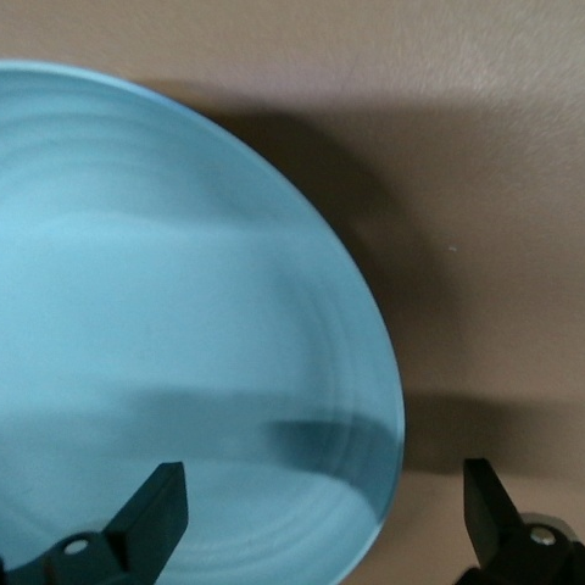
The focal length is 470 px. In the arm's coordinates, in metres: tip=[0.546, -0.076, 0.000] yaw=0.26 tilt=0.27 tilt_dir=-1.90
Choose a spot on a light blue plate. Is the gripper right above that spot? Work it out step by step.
Light blue plate: at (166, 310)
Spot straight below the gripper: (328, 461)
Gap right in the picture: about -0.055 m
Gap up in the picture: about 0.053 m
Picture right, in the arm's axes = (cos(yaw), sin(yaw)) = (cos(0.26), sin(0.26)) = (0.966, 0.257)
Picture up, in the arm's axes = (-sin(yaw), cos(yaw)) = (-0.257, 0.966)
Move = gap right * picture right + gap up * picture up = -0.055 * (0.966, 0.257) + 0.053 * (-0.257, 0.966) = (-0.067, 0.037) m
Target = tip + move = (0.546, -0.076) + (-0.067, 0.037) = (0.479, -0.039) m
Length of the move = sqrt((-0.067)^2 + 0.037^2) = 0.077 m
Lined up (within 0.02 m)? 0.077 >= 0.02, so no
